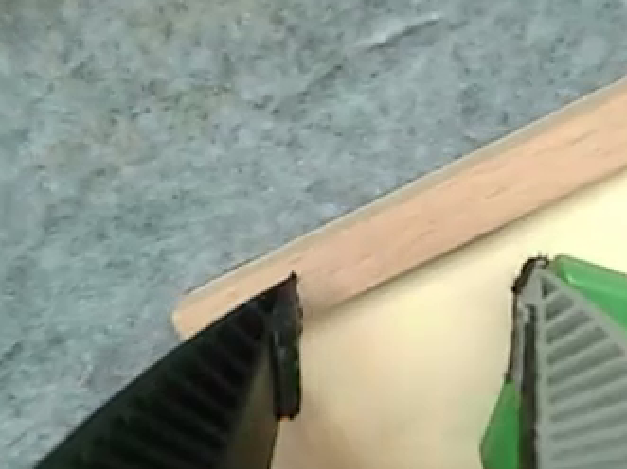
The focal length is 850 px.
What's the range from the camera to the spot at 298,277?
around 12.7 cm
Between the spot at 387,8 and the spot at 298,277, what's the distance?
around 4.1 cm
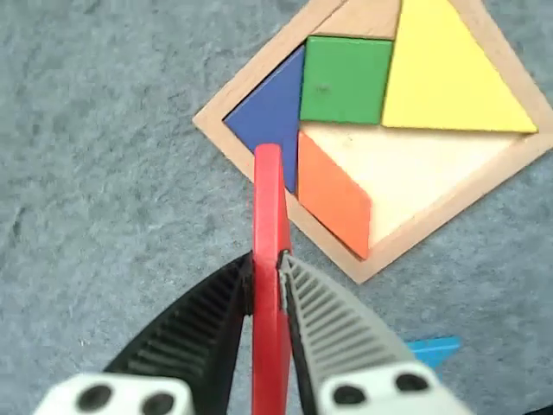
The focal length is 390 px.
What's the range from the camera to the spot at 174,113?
around 18.3 cm
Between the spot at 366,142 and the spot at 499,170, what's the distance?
around 6.2 cm
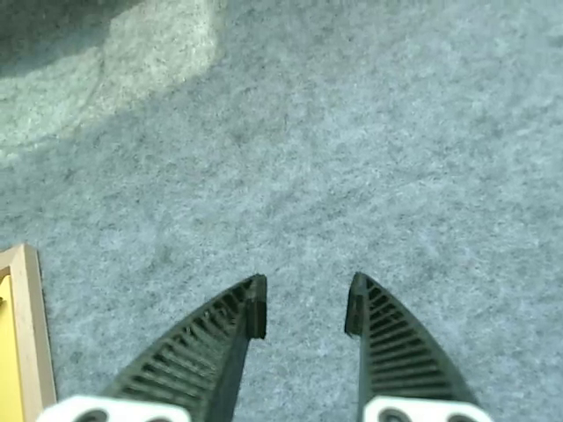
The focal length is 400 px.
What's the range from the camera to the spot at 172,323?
around 18.0 cm
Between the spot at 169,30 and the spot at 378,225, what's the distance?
around 18.2 cm
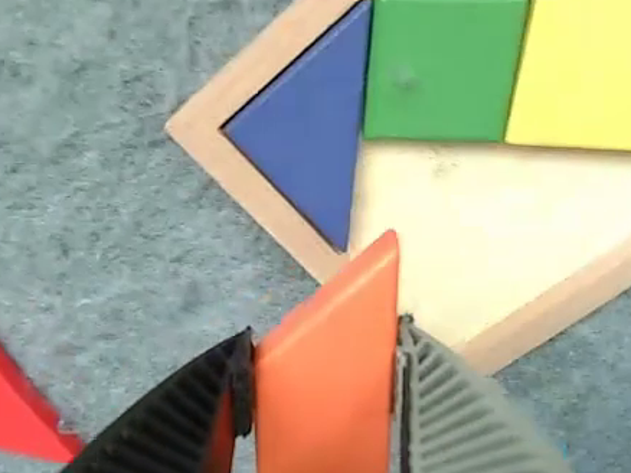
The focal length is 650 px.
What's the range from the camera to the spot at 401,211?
around 18.1 cm
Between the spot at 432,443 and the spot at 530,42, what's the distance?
around 10.1 cm
